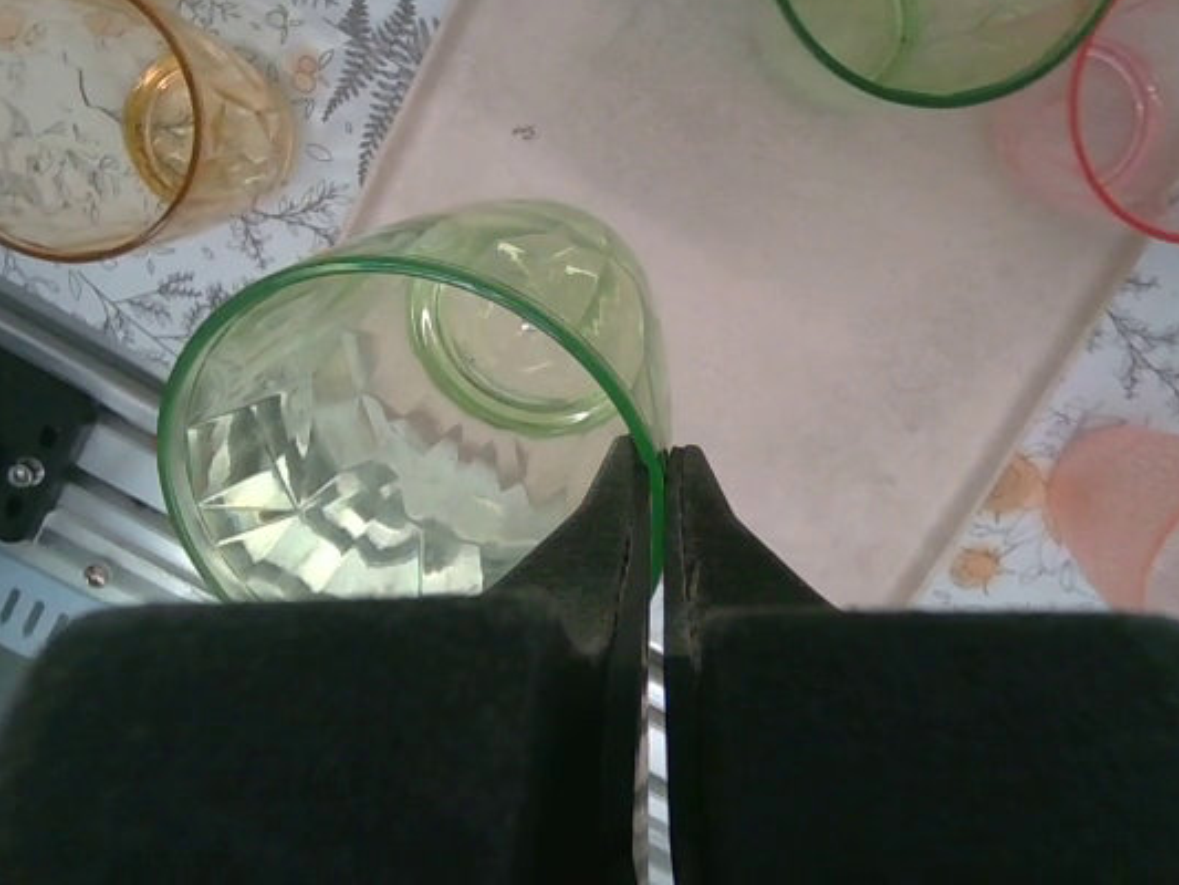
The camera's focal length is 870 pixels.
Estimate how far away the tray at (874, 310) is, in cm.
33.7
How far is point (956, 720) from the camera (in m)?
0.033
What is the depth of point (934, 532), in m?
0.359
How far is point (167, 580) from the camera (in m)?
0.367
